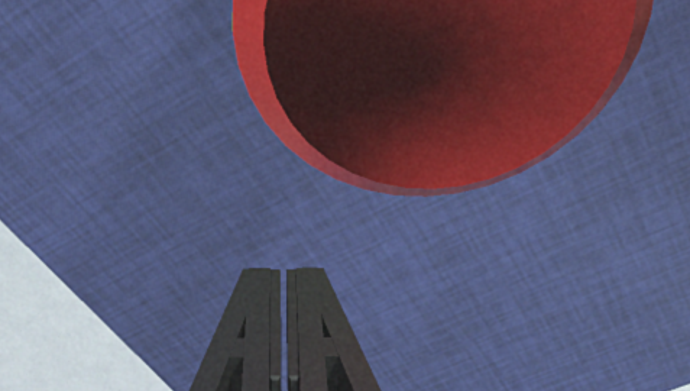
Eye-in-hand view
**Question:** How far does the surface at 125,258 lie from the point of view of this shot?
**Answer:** 10.6 inches.

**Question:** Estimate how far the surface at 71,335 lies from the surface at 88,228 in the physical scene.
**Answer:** 46.9 inches.

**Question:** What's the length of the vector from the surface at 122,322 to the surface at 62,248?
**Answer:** 1.7 inches.

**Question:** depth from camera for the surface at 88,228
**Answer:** 10.2 inches.

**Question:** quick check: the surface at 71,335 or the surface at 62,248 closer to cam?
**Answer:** The surface at 62,248.

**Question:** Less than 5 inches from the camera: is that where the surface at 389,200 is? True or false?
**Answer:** False.

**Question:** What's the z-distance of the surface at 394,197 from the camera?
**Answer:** 10.3 inches.

